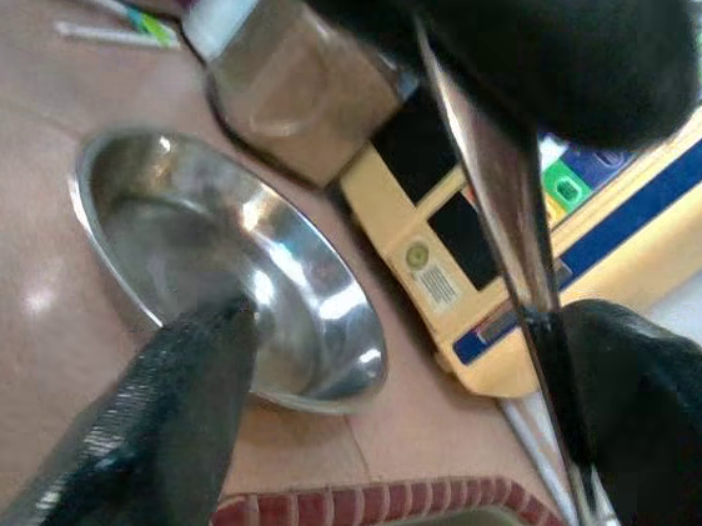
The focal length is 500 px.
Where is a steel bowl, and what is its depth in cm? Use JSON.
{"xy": [184, 226], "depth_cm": 24.1}
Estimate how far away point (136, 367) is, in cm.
6.7
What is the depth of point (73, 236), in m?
0.194
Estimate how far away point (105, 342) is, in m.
0.172
